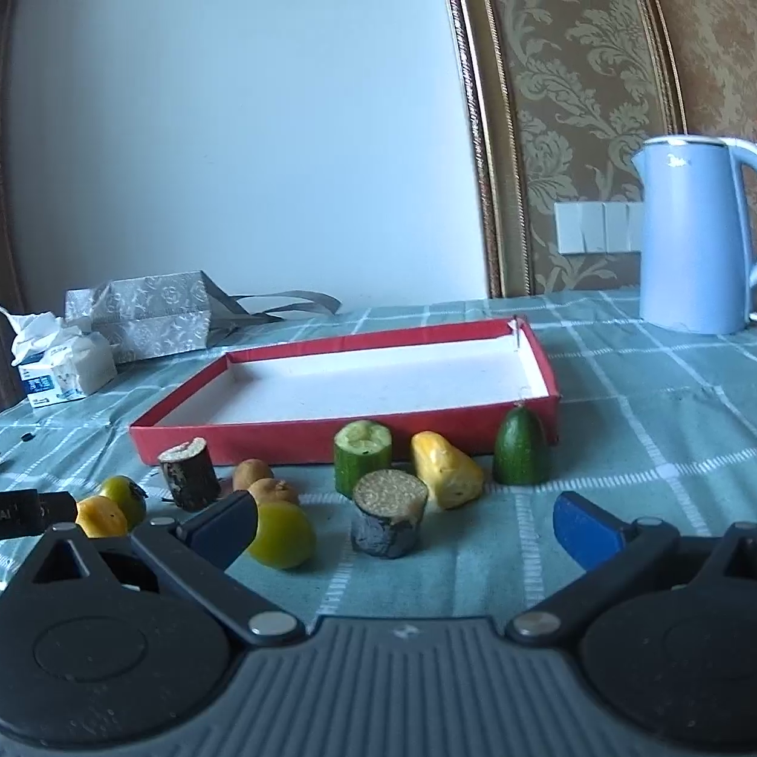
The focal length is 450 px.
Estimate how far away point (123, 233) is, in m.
0.869
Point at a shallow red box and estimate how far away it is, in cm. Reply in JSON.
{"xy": [278, 402], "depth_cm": 39.9}
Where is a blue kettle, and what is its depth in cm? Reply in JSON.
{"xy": [701, 274], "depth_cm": 42.1}
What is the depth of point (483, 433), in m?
0.270
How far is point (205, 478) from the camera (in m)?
0.261
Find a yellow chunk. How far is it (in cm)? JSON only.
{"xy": [453, 479], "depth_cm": 22.9}
